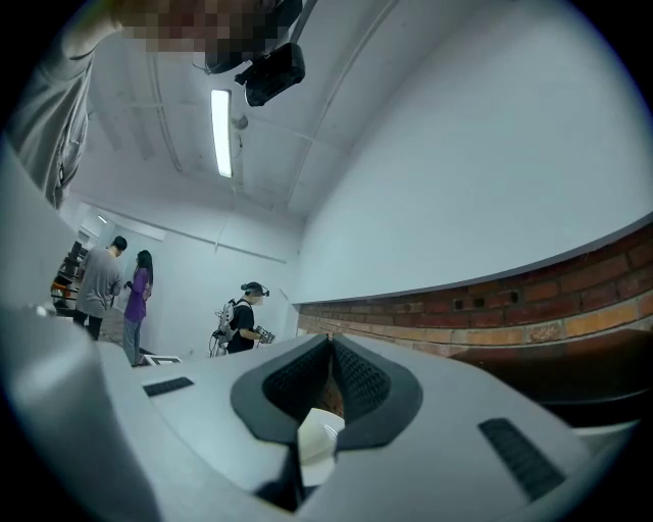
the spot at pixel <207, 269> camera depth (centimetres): 207.5
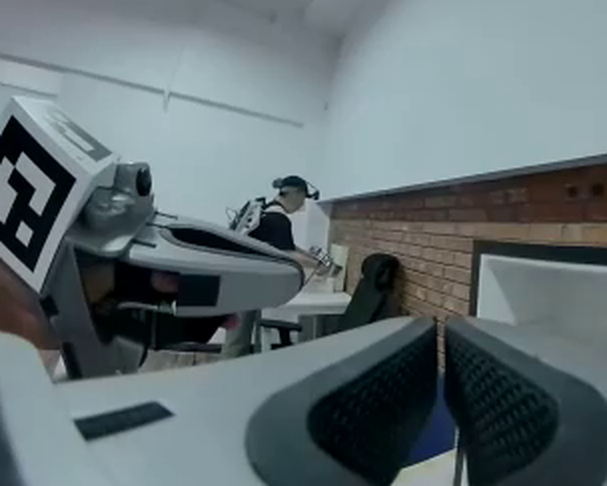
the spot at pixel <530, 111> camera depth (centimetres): 55.4
